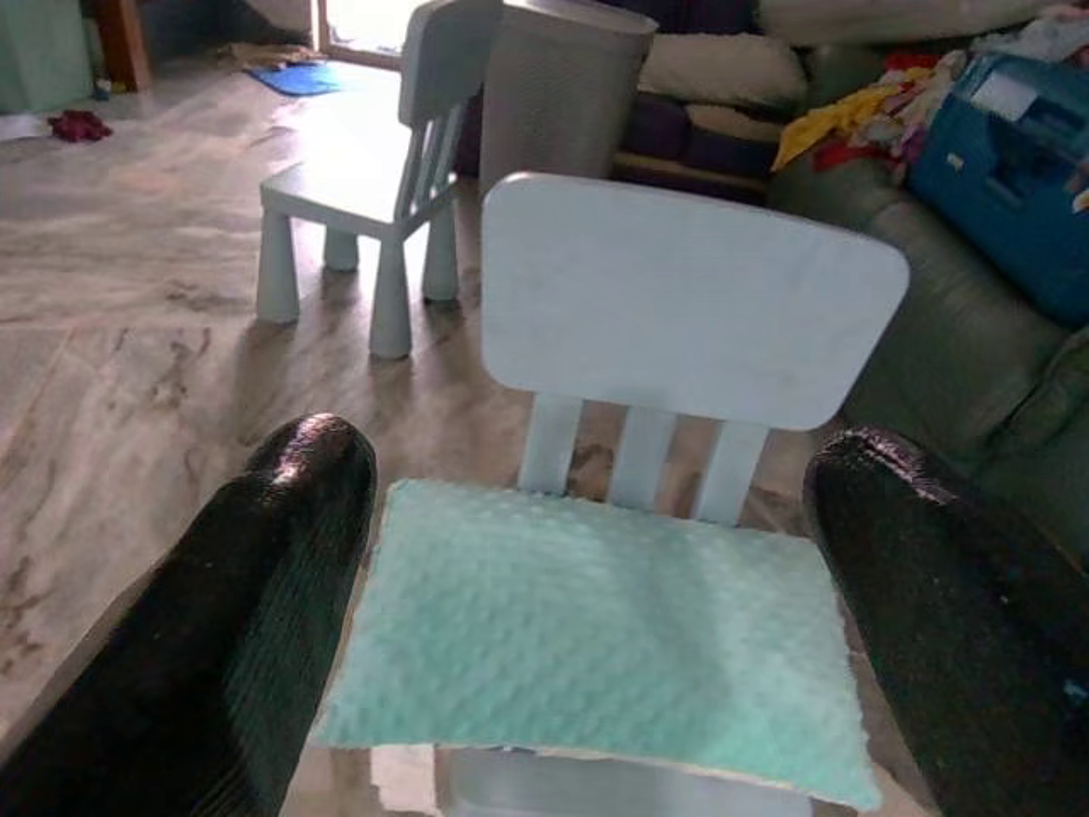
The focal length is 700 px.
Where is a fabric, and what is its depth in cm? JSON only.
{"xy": [538, 622], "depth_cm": 54.2}
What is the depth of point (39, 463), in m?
1.01
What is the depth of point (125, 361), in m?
1.20
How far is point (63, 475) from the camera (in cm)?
100.3
